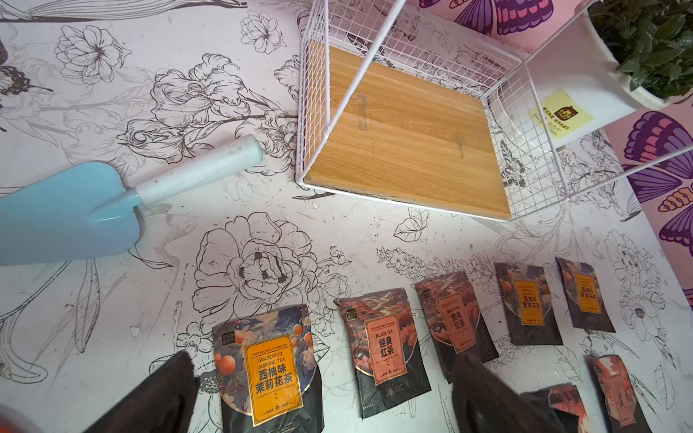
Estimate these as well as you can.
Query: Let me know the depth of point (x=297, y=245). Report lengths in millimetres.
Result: Close to 249 mm.
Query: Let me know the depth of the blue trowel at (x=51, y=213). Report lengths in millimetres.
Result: Close to 171 mm.
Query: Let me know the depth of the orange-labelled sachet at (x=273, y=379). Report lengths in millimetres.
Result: Close to 198 mm.
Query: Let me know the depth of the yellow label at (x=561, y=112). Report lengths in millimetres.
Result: Close to 389 mm.
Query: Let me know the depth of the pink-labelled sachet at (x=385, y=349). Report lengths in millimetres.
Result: Close to 247 mm.
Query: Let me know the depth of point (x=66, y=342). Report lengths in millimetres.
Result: Close to 159 mm.
